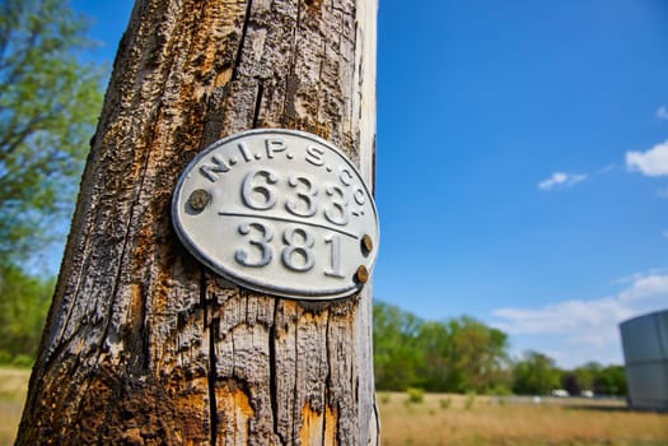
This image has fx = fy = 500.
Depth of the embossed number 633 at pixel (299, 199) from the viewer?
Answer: 11.2 inches.
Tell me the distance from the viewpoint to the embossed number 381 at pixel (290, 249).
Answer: 10.8 inches.
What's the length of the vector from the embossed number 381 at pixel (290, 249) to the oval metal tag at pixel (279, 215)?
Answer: 0.8 inches.
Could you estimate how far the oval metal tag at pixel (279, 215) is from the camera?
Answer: 10.8 inches.
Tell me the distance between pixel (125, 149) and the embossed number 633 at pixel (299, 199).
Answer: 4.4 inches.
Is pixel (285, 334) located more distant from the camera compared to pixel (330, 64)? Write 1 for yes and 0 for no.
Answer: 0
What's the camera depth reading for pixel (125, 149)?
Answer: 11.9 inches.
